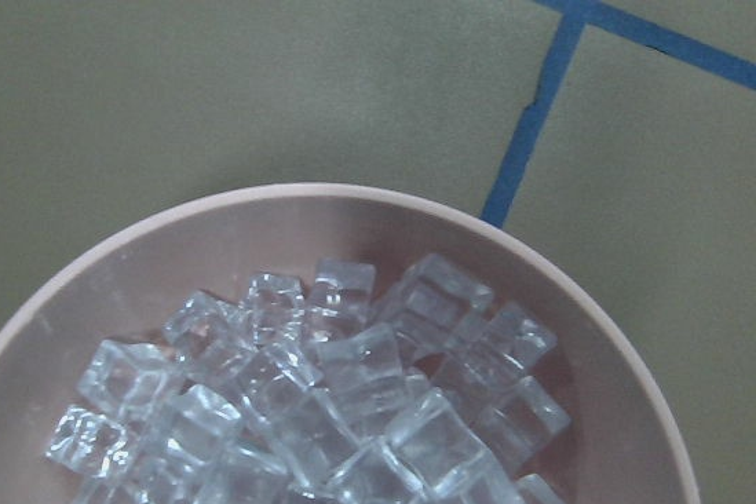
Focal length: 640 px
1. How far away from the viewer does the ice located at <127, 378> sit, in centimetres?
20.8 cm
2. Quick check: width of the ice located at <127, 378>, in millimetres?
27 mm
